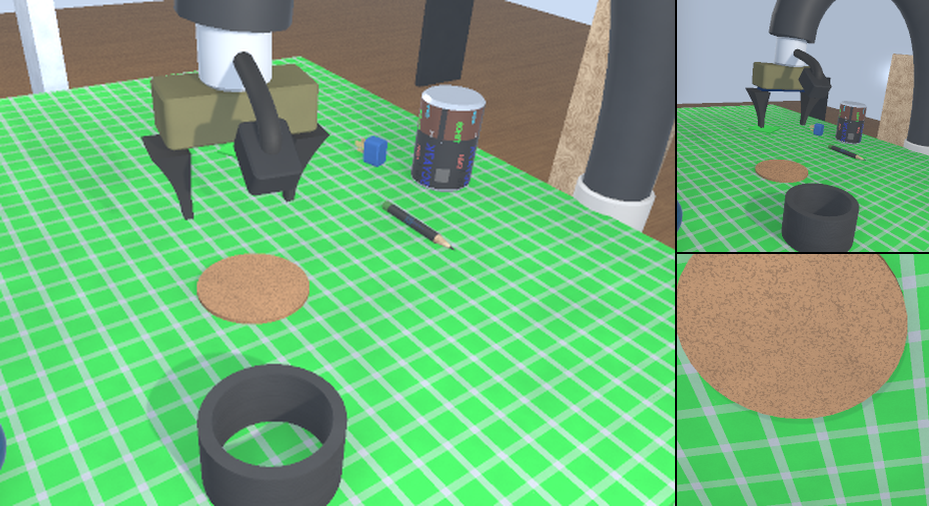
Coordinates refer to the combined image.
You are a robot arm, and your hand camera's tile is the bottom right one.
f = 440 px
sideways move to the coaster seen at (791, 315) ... Left: 1.4 centimeters
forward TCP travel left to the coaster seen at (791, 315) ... 9.0 centimeters
